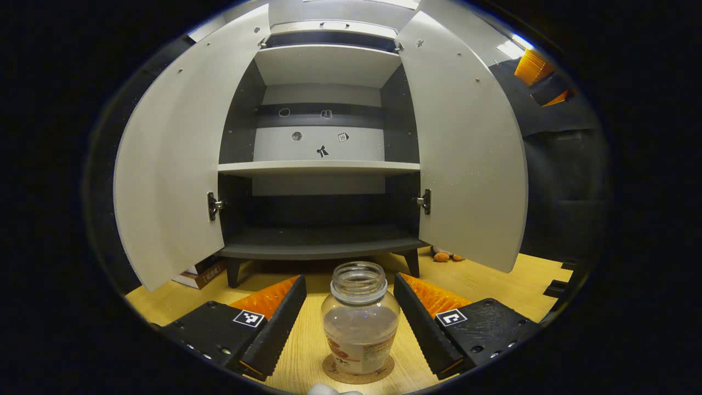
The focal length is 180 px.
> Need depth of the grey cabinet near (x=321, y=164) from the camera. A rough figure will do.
32 cm
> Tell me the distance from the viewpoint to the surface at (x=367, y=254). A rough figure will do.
36 cm
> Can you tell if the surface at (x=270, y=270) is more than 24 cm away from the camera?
Yes
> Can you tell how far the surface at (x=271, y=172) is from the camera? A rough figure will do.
37 cm
